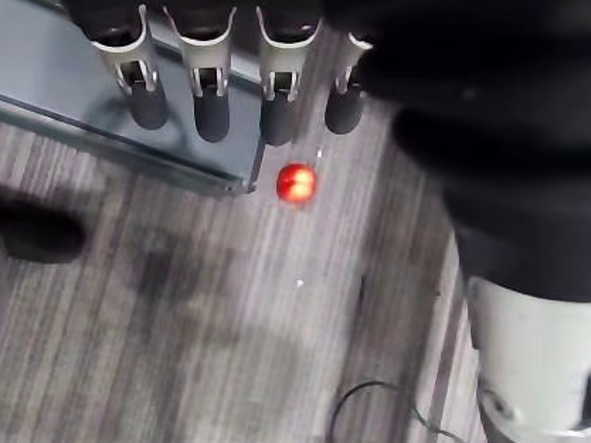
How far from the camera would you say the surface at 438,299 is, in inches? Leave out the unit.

31.0

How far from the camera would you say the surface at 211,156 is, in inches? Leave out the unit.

18.6

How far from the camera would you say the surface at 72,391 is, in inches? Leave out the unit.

21.2

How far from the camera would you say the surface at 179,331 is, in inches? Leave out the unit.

23.5

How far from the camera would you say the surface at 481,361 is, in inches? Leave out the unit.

4.9

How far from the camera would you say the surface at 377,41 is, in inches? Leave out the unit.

2.8

